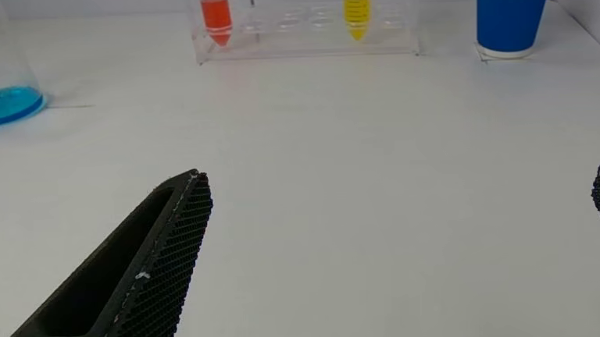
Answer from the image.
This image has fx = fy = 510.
### Which lies at the greater depth: the point at (x=416, y=95) or the point at (x=291, y=264)?
the point at (x=416, y=95)

### The point at (x=216, y=297) closer than the point at (x=408, y=35)? Yes or no?
Yes.

### Does the point at (x=522, y=205) lie farther from the camera than the point at (x=513, y=268)? Yes or no?
Yes.

### how far the point at (x=291, y=264) from the point at (x=416, y=95)
Use cm.
23.0 centimeters

